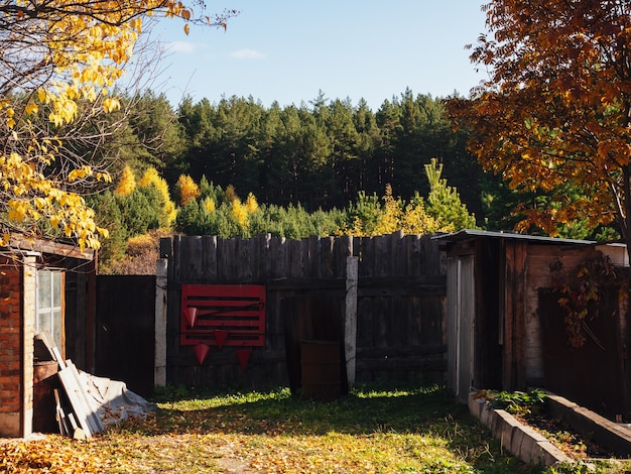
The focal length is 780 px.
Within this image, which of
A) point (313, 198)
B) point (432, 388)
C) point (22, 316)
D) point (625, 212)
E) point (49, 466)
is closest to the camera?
point (49, 466)

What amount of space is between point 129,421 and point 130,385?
2.64m

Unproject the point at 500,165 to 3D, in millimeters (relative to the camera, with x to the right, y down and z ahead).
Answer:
(2909, -1118, 12227)

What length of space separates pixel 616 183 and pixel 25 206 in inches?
321

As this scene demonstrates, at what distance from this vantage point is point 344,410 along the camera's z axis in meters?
11.4

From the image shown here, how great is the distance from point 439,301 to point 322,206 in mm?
46325

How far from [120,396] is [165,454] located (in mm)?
3356

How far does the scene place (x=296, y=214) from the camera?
143 feet

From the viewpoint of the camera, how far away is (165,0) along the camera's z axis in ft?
20.8

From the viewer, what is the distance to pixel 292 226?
3944cm

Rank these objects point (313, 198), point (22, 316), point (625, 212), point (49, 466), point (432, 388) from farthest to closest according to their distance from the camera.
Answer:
point (313, 198) > point (432, 388) > point (625, 212) > point (22, 316) > point (49, 466)

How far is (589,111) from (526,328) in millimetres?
3199

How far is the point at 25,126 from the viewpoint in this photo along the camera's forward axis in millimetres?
7367

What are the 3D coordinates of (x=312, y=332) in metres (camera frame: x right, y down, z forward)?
(-0.04, 1.53, 12.47)

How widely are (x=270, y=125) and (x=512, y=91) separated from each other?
52.9m

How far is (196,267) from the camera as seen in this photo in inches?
525

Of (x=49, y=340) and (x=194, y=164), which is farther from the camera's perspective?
(x=194, y=164)

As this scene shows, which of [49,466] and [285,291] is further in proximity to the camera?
[285,291]

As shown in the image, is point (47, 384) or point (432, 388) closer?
point (47, 384)

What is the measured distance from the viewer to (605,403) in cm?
1061

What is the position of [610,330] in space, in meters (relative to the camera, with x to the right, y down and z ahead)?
(4.08, 1.29, 10.75)

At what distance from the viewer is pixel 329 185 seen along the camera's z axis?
195 ft

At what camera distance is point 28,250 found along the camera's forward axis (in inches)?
377
